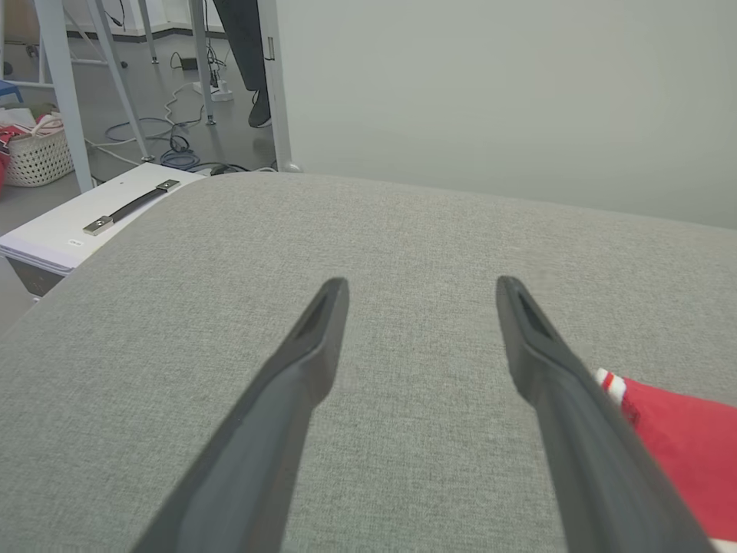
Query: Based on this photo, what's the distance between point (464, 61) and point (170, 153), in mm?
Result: 1124 millimeters
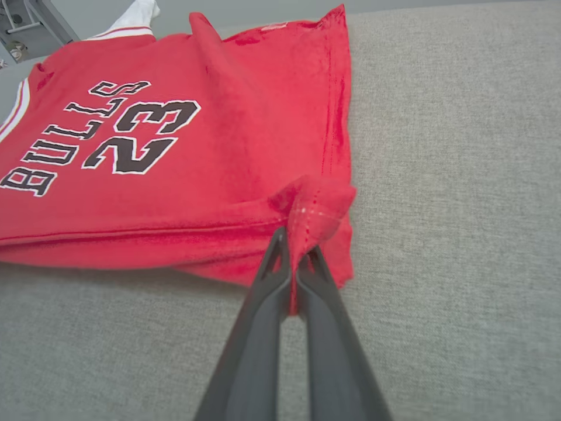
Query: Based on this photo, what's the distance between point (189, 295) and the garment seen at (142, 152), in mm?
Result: 124 millimeters
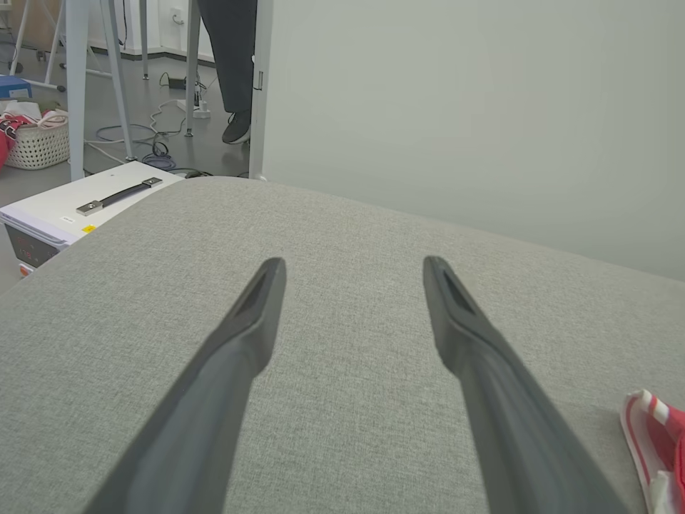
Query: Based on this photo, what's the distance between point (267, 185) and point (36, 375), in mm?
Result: 343 millimeters
